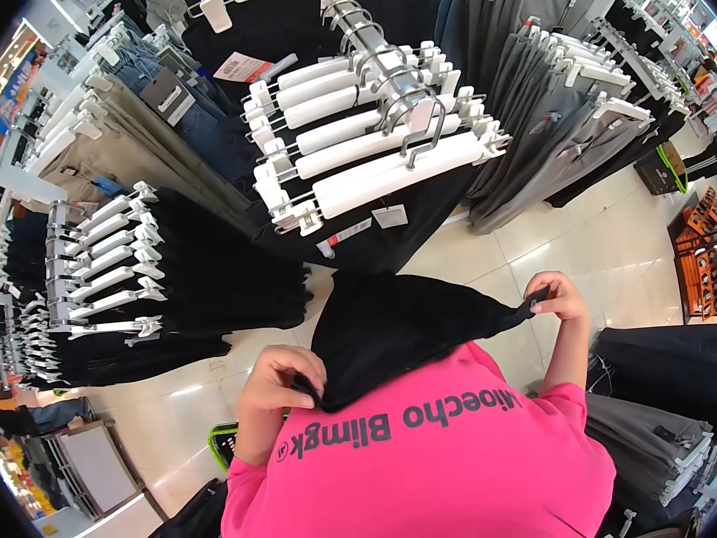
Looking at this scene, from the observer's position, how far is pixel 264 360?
10.67 inches

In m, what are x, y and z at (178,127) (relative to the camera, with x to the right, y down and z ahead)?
(-0.404, -0.309, 0.454)

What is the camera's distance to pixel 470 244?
1.361m

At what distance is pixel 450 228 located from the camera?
1.400m

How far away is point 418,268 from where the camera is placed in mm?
1367

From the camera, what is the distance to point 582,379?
30.9cm

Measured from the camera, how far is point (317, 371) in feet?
0.845

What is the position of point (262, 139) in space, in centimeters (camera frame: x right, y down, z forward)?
(-11.4, -15.1, 28.4)

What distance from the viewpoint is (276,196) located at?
276 millimetres

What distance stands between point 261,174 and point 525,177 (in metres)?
0.709

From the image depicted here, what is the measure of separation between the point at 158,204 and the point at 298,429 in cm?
39.7

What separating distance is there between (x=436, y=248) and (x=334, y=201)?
1175mm

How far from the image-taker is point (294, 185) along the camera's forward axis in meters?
0.291

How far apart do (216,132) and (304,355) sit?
0.605 meters

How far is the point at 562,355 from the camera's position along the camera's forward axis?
1.120 feet

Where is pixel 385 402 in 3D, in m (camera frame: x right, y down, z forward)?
(0.024, 0.124, 0.235)
